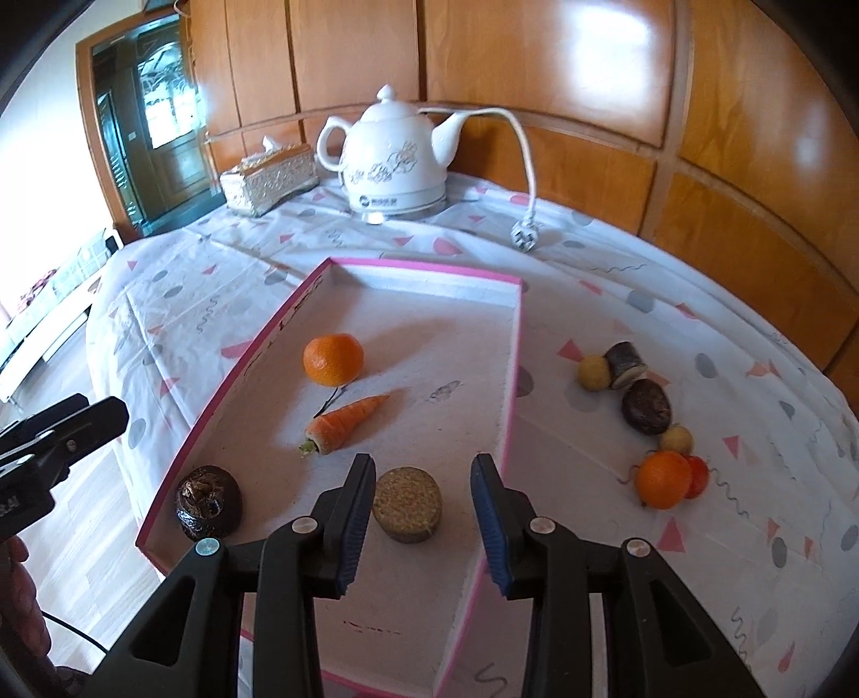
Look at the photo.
Could you tell me whether the orange at 332,357 would fit into a gap 23 millimetres wide?
1) Yes
2) No
=> 2)
need distance the dark fruit at 207,495 to the red tomato at 699,469
1) 315 millimetres
2) 623 millimetres
=> 1)
Which one's nearer, the red tomato or the pink-rimmed tray?
1) the pink-rimmed tray
2) the red tomato
=> 2)
Which is nearer to us in this shot, the dark fruit at 207,495 or the orange at 332,357?
1) the orange
2) the dark fruit
=> 2)
